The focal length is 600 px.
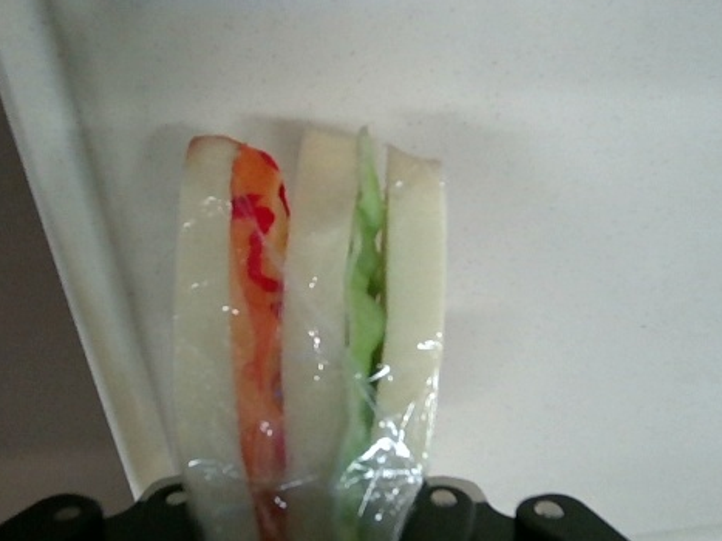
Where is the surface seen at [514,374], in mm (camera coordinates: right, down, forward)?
(49, 33, 193)

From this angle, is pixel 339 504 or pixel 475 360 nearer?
pixel 339 504

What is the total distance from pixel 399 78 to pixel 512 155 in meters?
0.037

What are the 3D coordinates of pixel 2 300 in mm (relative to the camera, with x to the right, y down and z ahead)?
(-98, 8, 164)

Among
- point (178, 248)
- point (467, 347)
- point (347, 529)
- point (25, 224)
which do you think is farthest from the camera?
point (467, 347)

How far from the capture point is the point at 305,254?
119 millimetres

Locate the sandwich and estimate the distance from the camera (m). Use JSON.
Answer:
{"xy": [311, 325], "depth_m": 0.113}

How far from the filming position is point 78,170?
0.144m

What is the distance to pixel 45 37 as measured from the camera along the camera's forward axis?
0.129m

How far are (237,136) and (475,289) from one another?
0.262ft

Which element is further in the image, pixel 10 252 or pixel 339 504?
pixel 10 252

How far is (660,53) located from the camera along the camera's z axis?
147 millimetres

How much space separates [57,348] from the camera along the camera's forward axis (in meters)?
0.174

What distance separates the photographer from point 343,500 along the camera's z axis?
0.338 feet

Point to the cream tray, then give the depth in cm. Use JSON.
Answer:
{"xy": [613, 107], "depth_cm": 15.2}

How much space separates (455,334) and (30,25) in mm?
135

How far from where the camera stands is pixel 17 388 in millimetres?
179

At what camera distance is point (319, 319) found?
0.113 meters
